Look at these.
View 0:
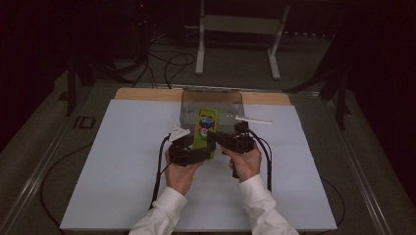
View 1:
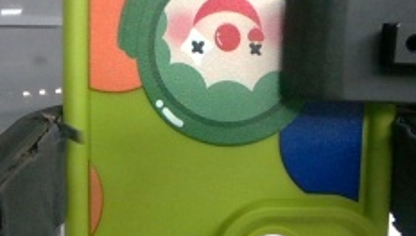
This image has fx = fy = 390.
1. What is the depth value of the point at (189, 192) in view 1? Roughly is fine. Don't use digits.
eighty-six millimetres
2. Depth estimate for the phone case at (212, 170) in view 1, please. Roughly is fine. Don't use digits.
ninety millimetres
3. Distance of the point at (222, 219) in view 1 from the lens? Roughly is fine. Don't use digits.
eighty-seven millimetres
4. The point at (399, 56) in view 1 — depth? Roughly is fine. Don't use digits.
seventy-five millimetres
